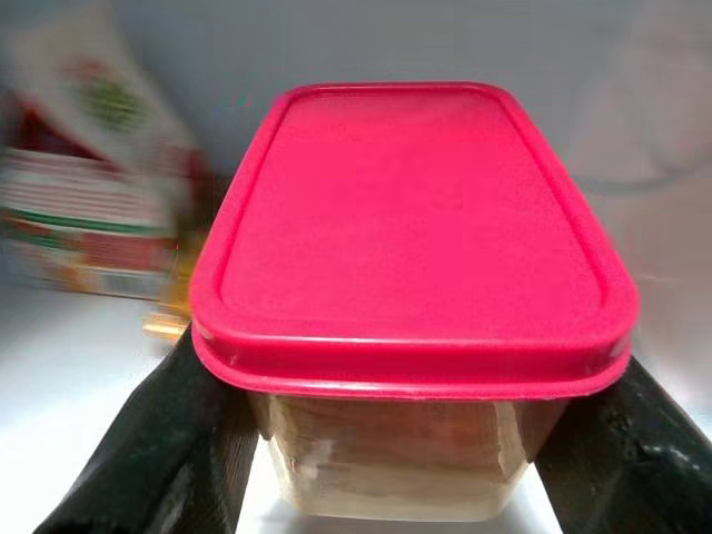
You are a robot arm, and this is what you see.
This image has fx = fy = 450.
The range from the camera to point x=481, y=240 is 6.7 centimeters.
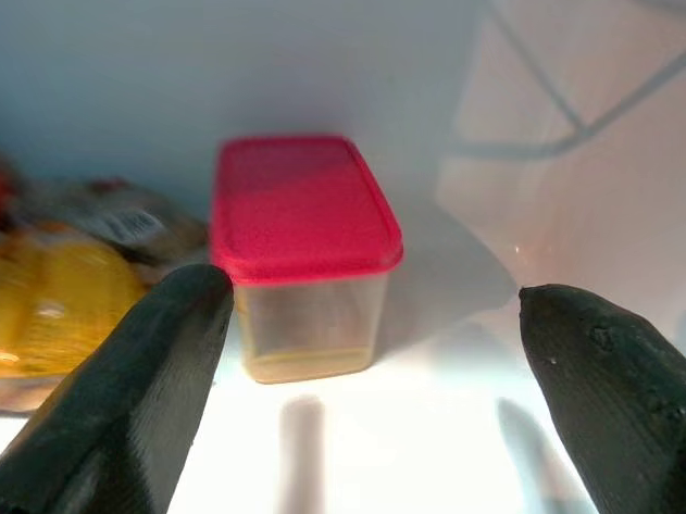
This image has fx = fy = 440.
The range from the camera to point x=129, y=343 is 6.4 centimeters.
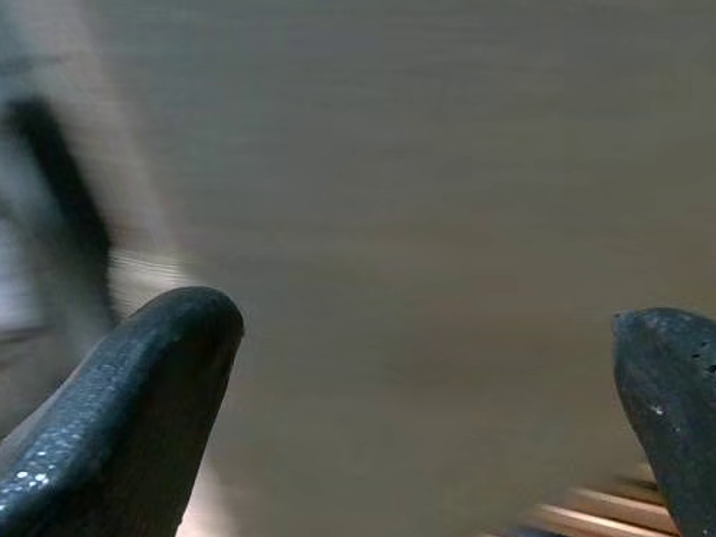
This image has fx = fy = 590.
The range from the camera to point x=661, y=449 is 8.3 centimeters.
